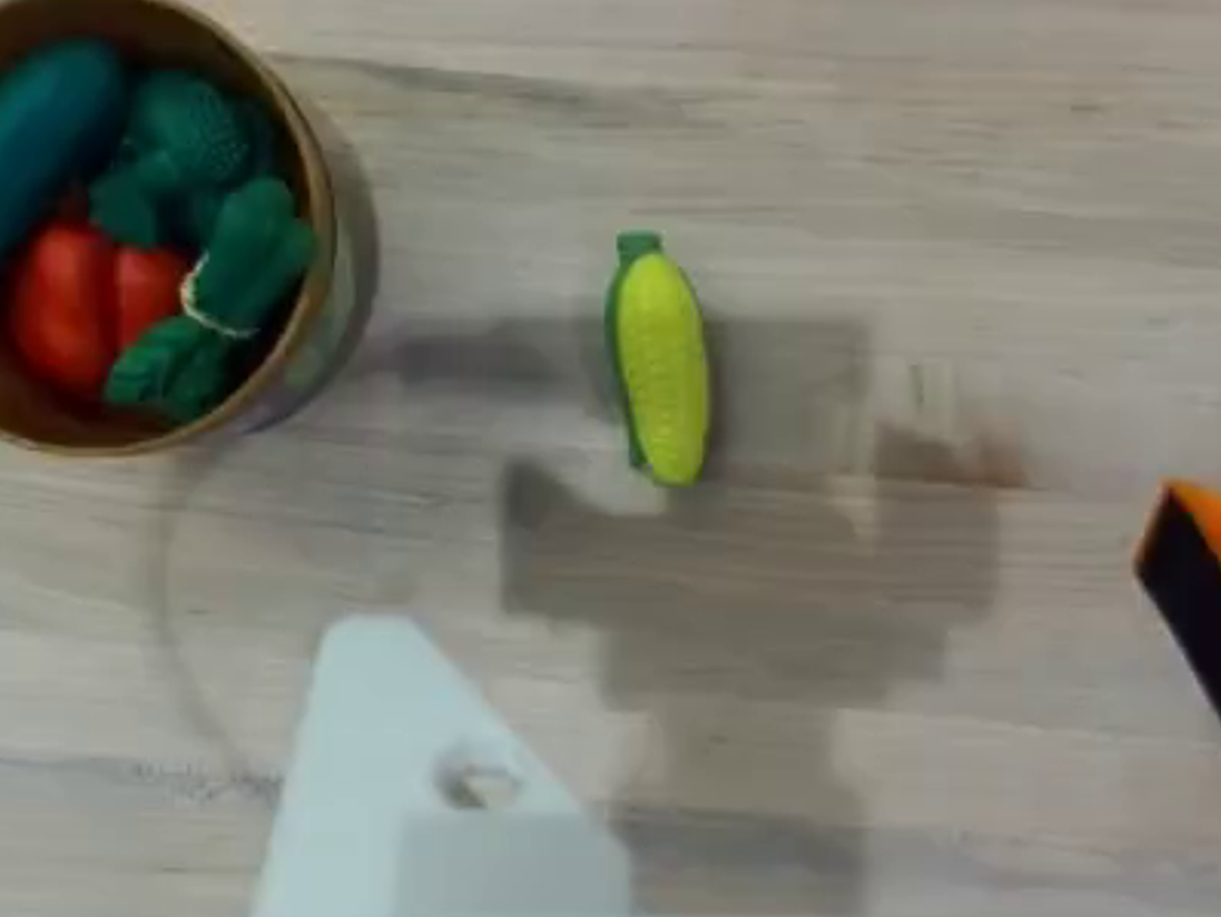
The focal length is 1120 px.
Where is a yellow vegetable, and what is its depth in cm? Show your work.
Location: (661, 357)
Endpoints: (644, 235), (674, 481)
Span in pixels = sqrt((674 - 644)^2 + (481 - 235)^2) = 248 px
True span ≈ 9.3 cm
Depth = focal length * true span / span in pixels = 1120 * 9.3 / 248 = 42.0 cm
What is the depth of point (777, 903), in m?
0.436
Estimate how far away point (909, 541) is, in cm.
44.3
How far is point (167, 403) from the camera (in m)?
0.370
